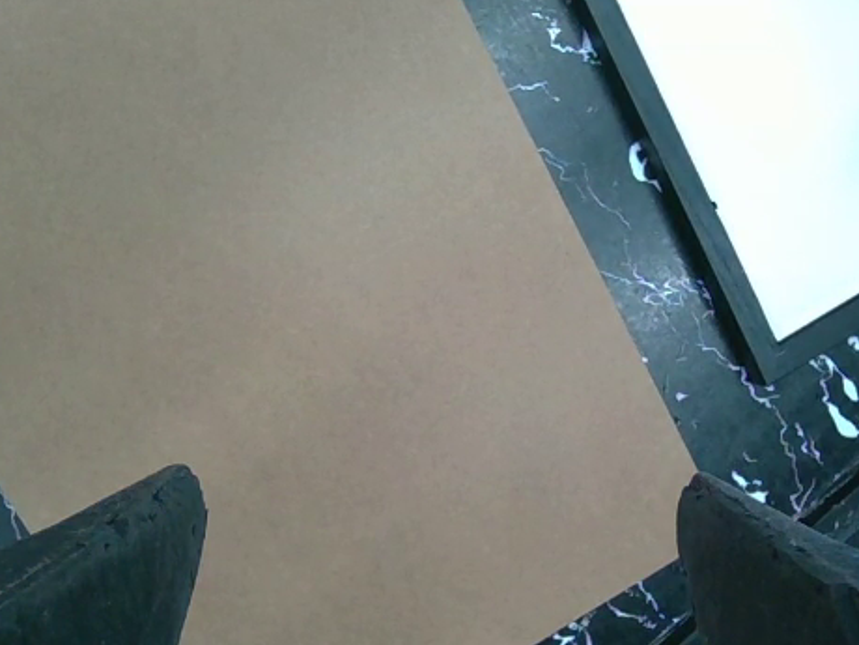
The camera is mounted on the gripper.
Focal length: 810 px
### Would the gripper have to move left or right to meet the brown board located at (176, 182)?
left

### Would the gripper have to move left or right to meet the white sheet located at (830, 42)?
right

### By how much should the gripper move forward to bring its tips level with the white sheet in mm? A rough figure will do. Digits only.
325

### Estimate the distance from the camera to the brown board. Measure in mm. A rough figure will do. Digits only.
375

